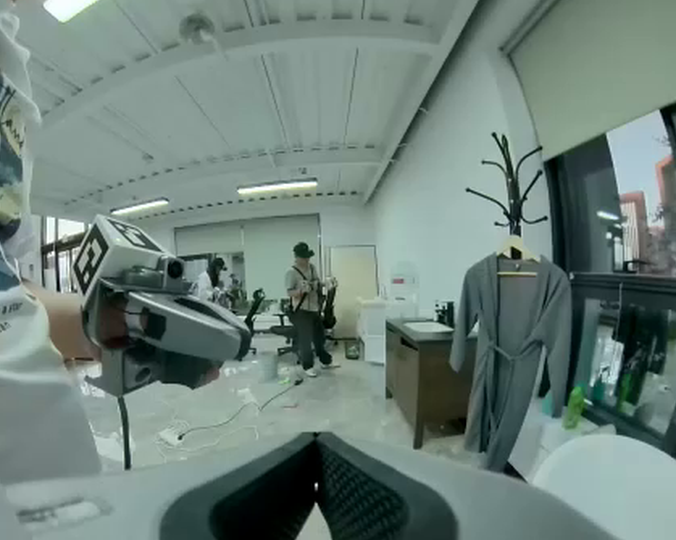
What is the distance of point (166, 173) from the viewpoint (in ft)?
10.09

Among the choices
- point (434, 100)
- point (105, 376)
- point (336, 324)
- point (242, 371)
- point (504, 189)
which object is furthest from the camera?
point (336, 324)

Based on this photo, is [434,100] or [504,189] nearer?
[504,189]

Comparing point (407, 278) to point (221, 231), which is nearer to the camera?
point (407, 278)

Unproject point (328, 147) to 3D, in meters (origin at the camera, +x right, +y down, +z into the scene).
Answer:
(-0.112, -1.660, 3.192)

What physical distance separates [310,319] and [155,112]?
2.77 metres

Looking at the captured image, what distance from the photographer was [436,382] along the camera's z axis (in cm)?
135.3

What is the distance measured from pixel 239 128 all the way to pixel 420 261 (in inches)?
97.65

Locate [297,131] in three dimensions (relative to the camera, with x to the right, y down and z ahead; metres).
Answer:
(-0.449, -1.653, 2.732)

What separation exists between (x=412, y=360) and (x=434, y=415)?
39.2 centimetres

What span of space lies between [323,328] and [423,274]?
1.34 meters

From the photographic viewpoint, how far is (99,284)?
0.15 m

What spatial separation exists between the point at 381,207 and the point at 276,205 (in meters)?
1.98

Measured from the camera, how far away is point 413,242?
2750 millimetres

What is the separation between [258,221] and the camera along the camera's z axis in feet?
15.18

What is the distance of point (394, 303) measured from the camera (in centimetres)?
269.9

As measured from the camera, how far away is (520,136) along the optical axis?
1139mm

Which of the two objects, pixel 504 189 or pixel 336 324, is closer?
pixel 504 189

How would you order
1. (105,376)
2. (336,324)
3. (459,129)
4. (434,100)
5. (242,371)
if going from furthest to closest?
(336,324)
(242,371)
(434,100)
(459,129)
(105,376)

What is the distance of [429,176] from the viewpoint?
88.90 inches

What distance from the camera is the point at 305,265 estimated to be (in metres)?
2.88

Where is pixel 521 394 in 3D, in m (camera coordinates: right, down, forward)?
(0.737, 0.457, 0.762)

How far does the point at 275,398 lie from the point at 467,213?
224.4 cm
